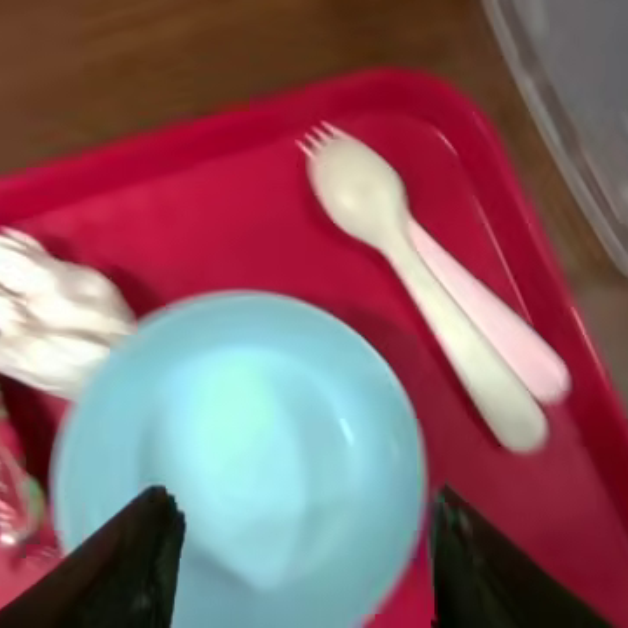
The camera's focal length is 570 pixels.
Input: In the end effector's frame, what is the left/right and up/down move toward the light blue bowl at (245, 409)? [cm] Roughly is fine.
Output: 2 centimeters to the left, 6 centimeters down
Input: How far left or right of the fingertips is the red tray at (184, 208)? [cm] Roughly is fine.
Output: 5 centimeters to the left
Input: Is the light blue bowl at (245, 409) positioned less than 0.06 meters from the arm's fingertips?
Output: No
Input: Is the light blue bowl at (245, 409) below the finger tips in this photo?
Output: No
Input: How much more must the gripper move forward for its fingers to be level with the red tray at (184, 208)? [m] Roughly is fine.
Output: 0.18 meters
